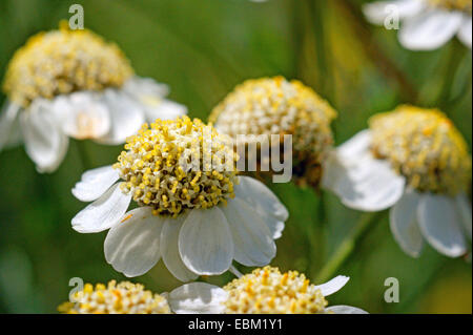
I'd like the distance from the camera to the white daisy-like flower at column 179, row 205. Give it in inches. Approx. 2.5 in
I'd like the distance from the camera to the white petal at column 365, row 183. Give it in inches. Approx. 3.0 in
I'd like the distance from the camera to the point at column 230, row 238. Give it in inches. Approx. 2.5 in
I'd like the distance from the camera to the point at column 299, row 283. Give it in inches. Approx. 2.4 in
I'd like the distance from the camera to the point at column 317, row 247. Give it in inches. Approx. 2.9 in
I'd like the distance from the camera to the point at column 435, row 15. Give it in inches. Approx. 3.4 in
